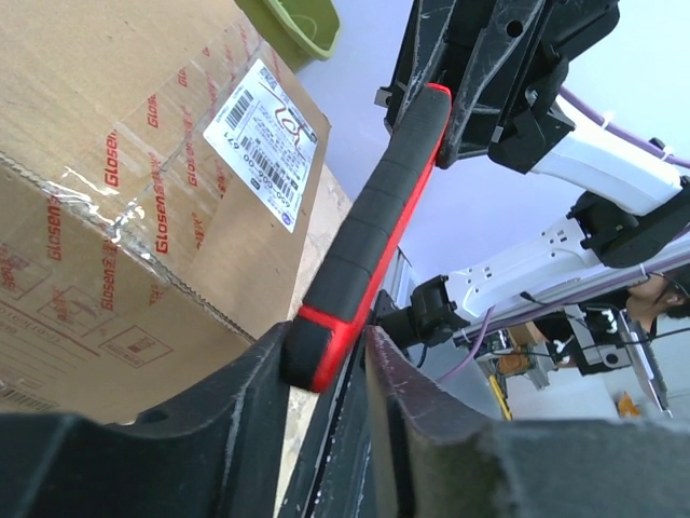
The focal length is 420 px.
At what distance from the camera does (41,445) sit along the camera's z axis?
3.2 cm

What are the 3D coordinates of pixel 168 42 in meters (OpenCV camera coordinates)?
(-0.096, -0.115, 0.218)

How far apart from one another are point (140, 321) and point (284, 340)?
8.8 cm

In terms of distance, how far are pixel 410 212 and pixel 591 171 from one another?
34.3cm

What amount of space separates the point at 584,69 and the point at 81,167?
0.758 m

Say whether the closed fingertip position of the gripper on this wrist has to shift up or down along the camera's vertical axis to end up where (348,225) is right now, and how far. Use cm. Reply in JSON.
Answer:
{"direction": "up", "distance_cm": 3.6}

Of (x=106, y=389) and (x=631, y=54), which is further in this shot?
(x=631, y=54)

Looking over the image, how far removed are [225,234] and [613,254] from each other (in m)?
0.475

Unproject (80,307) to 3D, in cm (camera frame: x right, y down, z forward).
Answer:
(-11.2, 1.8, 17.1)

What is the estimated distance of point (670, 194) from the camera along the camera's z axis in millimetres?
433

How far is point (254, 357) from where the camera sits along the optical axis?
0.106 metres

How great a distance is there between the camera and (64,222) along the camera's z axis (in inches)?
5.57

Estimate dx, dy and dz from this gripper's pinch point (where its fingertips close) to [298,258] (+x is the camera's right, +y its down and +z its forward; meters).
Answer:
(-0.023, -0.027, 0.098)

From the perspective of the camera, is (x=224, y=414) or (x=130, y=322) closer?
(x=224, y=414)

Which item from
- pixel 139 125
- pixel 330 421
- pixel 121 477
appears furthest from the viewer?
pixel 330 421

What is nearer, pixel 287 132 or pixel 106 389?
pixel 106 389

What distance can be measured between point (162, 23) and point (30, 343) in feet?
0.567

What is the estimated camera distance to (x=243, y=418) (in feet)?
0.249

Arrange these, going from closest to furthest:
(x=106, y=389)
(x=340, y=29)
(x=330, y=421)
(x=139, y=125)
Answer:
(x=139, y=125) → (x=106, y=389) → (x=330, y=421) → (x=340, y=29)

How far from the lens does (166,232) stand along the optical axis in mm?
165

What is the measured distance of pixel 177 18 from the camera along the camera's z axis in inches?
9.17

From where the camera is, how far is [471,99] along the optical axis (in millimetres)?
186

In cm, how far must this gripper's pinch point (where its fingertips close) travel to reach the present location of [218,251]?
7.0

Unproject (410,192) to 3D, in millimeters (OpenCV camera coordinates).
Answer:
(20, -24, 143)

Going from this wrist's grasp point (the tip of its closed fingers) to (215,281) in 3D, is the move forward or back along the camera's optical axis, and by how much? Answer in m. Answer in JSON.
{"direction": "forward", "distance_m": 0.030}

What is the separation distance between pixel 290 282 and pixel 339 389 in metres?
0.363

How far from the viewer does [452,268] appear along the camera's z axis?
95.2 centimetres
